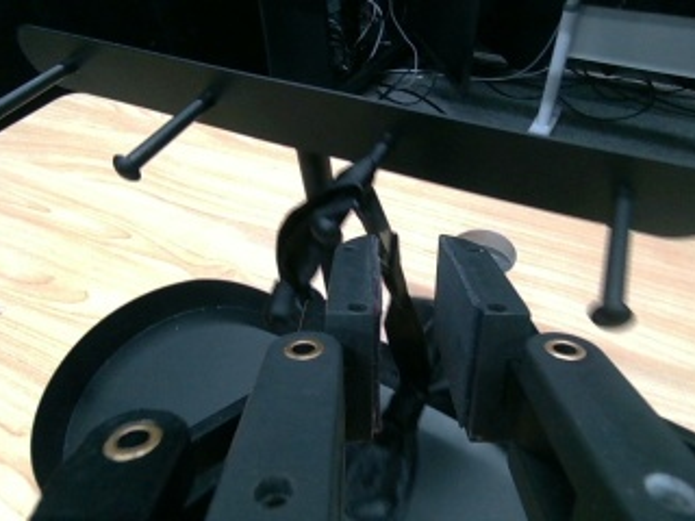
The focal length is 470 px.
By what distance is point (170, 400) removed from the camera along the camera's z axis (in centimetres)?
29.1

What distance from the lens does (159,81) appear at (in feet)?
0.551

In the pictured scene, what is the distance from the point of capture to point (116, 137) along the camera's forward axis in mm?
515

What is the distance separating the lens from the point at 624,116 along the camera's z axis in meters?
1.586

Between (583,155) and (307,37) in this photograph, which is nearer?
(583,155)

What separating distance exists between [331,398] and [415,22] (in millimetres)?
1972

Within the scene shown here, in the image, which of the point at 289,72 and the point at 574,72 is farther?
the point at 574,72

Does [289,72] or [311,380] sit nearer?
[311,380]

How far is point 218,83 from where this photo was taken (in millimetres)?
155

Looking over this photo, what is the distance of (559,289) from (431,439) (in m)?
0.143

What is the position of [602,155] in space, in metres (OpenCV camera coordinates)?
(0.064, -0.026, 0.114)

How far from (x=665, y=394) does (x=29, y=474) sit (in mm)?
365

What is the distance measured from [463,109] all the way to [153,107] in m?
1.664

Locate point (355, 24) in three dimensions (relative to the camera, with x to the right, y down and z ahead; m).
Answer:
(0.030, -0.864, 1.725)

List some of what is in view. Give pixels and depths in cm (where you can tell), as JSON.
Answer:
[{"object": "rack", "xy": [474, 148], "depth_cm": 12.9}, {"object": "black strap", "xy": [337, 222]}]

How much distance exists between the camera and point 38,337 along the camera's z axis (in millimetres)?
339

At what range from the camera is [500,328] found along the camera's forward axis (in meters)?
0.074

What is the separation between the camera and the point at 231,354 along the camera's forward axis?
0.309 metres
